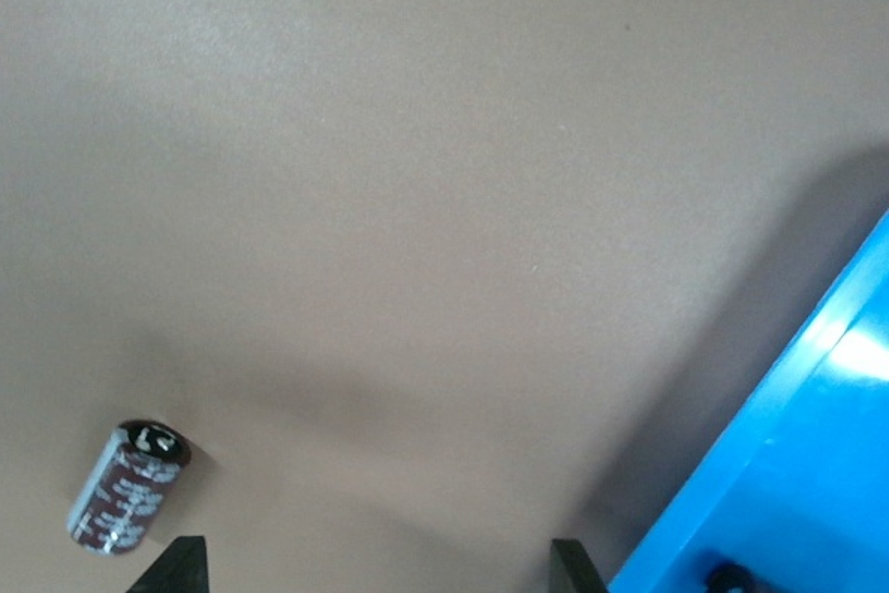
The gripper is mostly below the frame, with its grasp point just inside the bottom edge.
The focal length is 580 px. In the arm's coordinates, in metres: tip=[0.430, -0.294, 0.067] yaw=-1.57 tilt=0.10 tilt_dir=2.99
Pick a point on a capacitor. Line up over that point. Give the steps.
Capacitor: pixel (145, 455)
Where the gripper would land: (392, 466)
Gap right in the picture ≈ -0.090 m
Gap up in the picture ≈ 0.015 m
Picture right, in the arm's axes = (cos(yaw), sin(yaw)) = (cos(-1.57), sin(-1.57)) = (0.001, -1.000)
Picture up, in the arm's axes = (-sin(yaw), cos(yaw)) = (1.000, 0.001)
Move = gap right × picture right + gap up × picture up = -0.090 × (0.001, -1.000) + 0.015 × (1.000, 0.001) = (0.015, 0.090) m
New position = tip + move = (0.430, -0.294) + (0.015, 0.090) = (0.445, -0.204) m
Length of the move = √(0.015² + 0.090²) = 0.091 m
Already lined up (within 0.02 m)? 0.091 ≥ 0.02, so no
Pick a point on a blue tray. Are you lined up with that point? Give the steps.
Blue tray: pixel (784, 500)
Where the gripper would land: (392, 466)
Gap right in the picture ≈ 0.162 m
Gap up in the picture ≈ -0.017 m
Picture right, in the arm's axes = (cos(yaw), sin(yaw)) = (cos(-1.57), sin(-1.57)) = (0.001, -1.000)
Picture up, in the arm's axes = (-sin(yaw), cos(yaw)) = (1.000, 0.001)
Move = gap right × picture right + gap up × picture up = 0.162 × (0.001, -1.000) + (-0.017) × (1.000, 0.001) = (-0.017, -0.162) m
New position = tip + move = (0.430, -0.294) + (-0.017, -0.162) = (0.413, -0.456) m
Length of the move = √((-0.017)² + (-0.162)²) = 0.163 m
Lined up (within 0.02 m)? 0.163 ≥ 0.02, so no
